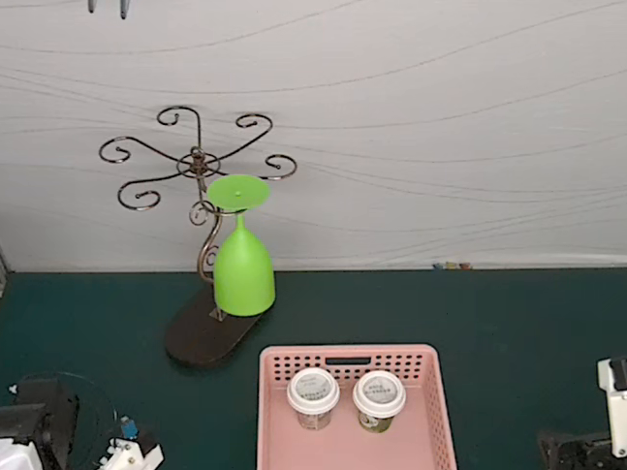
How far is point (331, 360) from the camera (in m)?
1.037
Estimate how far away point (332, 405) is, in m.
0.978
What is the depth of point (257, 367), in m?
1.008
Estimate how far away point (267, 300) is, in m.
0.954
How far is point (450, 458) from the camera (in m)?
0.911
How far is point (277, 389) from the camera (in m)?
1.061
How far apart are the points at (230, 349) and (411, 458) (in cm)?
32.7
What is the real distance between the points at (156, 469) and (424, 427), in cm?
41.4
